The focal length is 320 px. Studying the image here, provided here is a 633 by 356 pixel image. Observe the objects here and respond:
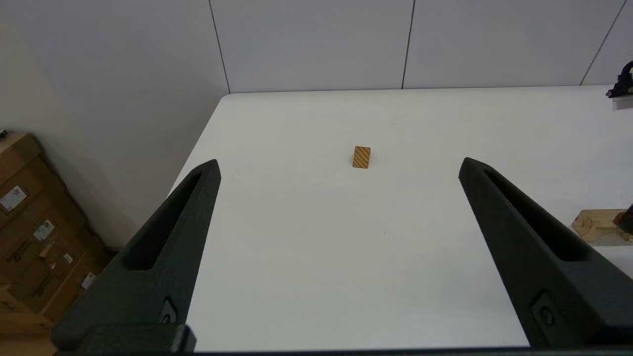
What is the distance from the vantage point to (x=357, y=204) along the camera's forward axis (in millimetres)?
454

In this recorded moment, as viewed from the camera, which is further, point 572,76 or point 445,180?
point 572,76

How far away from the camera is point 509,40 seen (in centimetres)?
67.3

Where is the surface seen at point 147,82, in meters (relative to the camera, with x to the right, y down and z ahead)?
(-0.405, -0.232, 0.737)

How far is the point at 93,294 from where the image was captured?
0.066 m

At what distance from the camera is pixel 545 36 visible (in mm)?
667

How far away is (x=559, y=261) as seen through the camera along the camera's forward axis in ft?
0.245

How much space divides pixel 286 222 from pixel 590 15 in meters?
0.743

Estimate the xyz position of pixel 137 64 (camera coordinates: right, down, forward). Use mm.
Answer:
(-412, -264, 707)

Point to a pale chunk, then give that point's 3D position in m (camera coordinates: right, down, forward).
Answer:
(596, 224), at (0.326, 0.050, 0.374)

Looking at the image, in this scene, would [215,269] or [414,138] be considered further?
[414,138]

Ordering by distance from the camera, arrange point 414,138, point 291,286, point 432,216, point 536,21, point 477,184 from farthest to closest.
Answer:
point 536,21, point 414,138, point 432,216, point 291,286, point 477,184

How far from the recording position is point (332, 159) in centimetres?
53.5

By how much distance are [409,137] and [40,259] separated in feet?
3.612

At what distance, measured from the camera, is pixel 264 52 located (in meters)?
0.687

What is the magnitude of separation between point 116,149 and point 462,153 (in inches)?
34.27

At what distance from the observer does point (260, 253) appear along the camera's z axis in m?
0.393

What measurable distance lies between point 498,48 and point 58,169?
1236 millimetres
